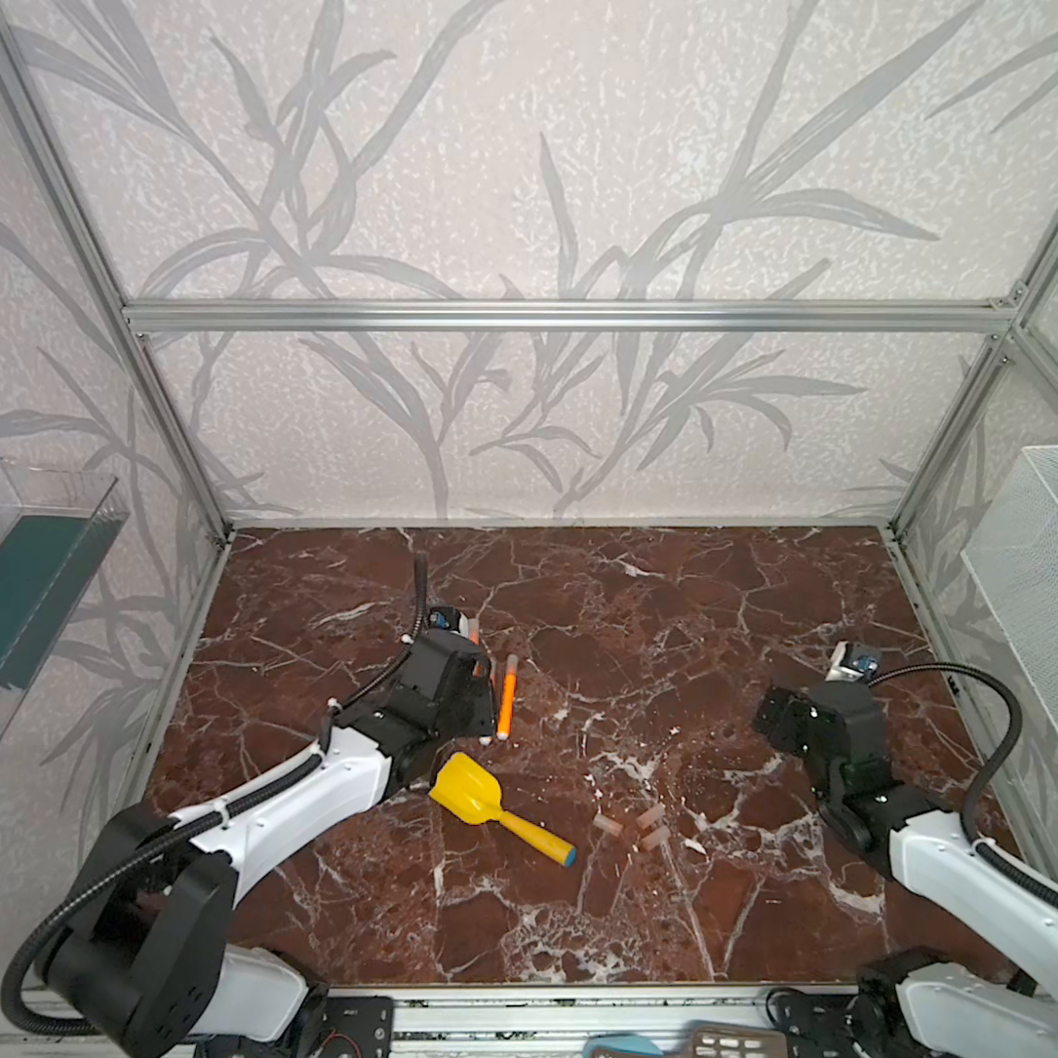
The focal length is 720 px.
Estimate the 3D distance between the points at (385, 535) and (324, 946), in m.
0.645
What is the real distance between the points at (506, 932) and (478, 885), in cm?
6.3
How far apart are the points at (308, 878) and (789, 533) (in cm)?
92.1
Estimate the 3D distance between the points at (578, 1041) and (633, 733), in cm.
37.1
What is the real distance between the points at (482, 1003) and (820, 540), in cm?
88.5
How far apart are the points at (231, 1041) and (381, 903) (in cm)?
19.5
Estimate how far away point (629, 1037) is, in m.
0.773
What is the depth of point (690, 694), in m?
1.035
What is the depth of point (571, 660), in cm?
106.8
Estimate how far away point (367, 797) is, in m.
0.600
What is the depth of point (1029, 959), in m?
0.494
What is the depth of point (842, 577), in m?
1.171
